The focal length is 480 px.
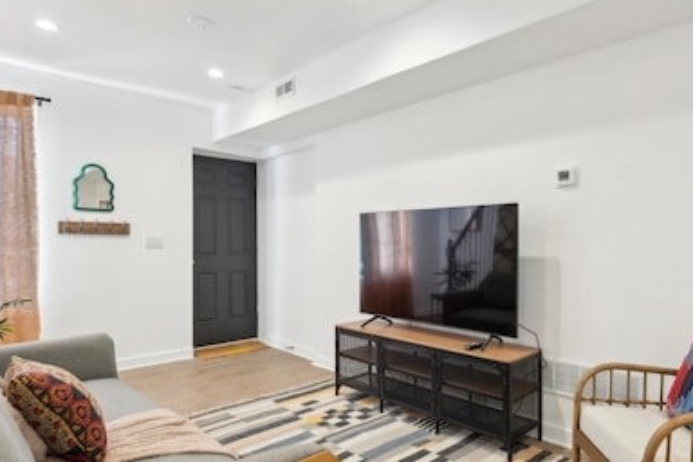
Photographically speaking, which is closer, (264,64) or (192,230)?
(264,64)

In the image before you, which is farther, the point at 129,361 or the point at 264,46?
the point at 129,361

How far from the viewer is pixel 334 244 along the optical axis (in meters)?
4.30

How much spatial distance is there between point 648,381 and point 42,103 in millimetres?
4846

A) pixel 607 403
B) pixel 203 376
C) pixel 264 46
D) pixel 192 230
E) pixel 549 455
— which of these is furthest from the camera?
pixel 192 230

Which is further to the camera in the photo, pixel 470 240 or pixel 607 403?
pixel 470 240

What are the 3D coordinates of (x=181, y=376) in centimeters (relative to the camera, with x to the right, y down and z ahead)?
(-139, 128, 433)

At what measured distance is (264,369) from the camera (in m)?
4.46

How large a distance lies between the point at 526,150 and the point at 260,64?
2.18 meters

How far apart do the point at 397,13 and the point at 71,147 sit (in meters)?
3.09

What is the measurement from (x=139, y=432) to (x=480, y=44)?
2410mm

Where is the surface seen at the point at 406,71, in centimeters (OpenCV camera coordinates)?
(39, -98, 295)

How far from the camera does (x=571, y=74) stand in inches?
104

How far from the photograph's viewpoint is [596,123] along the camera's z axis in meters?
2.52

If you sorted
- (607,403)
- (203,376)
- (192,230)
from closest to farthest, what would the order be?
(607,403)
(203,376)
(192,230)

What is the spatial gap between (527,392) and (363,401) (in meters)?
1.29

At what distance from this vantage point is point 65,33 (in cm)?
355

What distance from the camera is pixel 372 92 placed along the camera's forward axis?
3384 millimetres

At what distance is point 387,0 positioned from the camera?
281 cm

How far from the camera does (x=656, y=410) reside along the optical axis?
191 cm

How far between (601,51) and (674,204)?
94 centimetres

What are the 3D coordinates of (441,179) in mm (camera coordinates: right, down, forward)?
(699, -362, 3366)

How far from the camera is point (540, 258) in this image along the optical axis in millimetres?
2764
